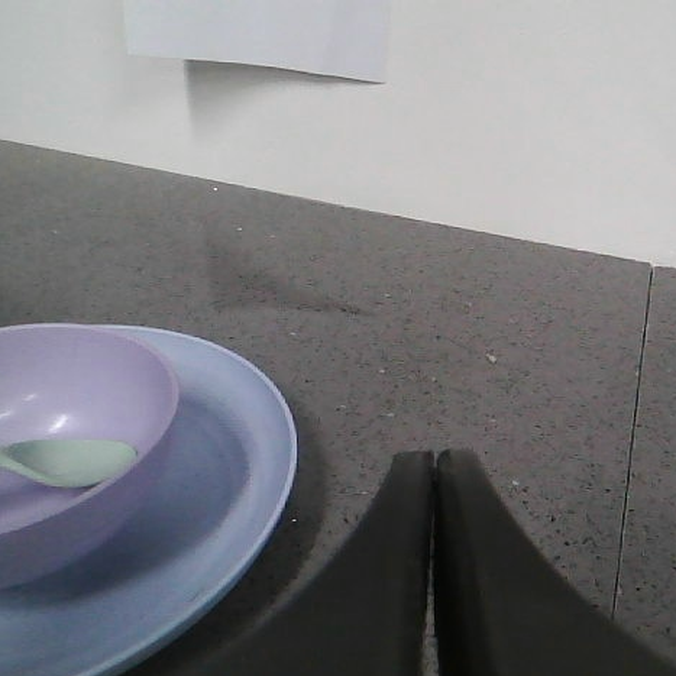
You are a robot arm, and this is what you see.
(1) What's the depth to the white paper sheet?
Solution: ~22.5 inches
